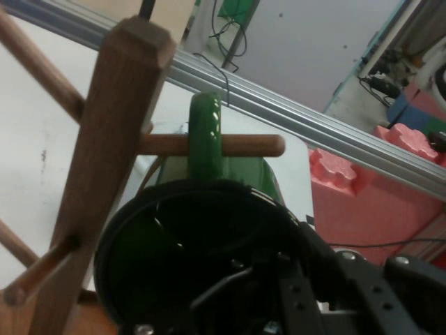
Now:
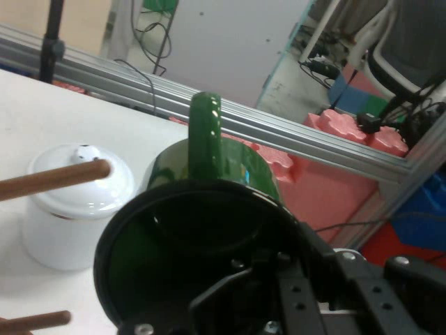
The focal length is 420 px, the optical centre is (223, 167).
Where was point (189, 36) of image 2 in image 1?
[265, 37]
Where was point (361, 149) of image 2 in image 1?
[432, 167]
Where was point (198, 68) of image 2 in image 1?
[270, 69]
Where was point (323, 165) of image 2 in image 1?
[388, 180]
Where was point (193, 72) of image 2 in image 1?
[264, 73]
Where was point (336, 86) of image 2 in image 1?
[397, 104]
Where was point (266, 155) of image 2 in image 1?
[329, 164]
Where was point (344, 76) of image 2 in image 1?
[406, 95]
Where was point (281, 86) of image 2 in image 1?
[338, 99]
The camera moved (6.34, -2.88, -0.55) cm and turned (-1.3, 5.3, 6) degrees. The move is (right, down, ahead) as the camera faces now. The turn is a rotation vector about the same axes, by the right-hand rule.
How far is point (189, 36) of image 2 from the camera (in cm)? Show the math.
Same point in image 1: (265, 37)
Lens distortion: small
Corrected for the turn = (265, 37) rotated by (1.3, -5.3, -6) degrees = (212, 25)
Disparity in x = 212 - 189 = 23 px
Pixels from centre = 212 - 223 = -11 px
Depth = (focal length · move right - pixels from centre · move ahead) / disparity = (420 · 6.34 - (-11) · (-0.55)) / 23 = (2662.8 - 6.05) / 23 = 2656.75 / 23 = 115.5 cm
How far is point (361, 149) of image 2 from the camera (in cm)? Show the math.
Same point in image 1: (432, 167)
Lens distortion: small
Corrected for the turn = (432, 167) rotated by (1.3, -5.3, -6) degrees = (384, 139)
Disparity in x = 384 - 361 = 23 px
Pixels from centre = 384 - 223 = 161 px
Depth = (focal length · move right - pixels from centre · move ahead) / disparity = (420 · 6.34 - 161 · (-0.55)) / 23 = (2662.8 - (-88.55)) / 23 = 2751.35 / 23 = 119.6 cm
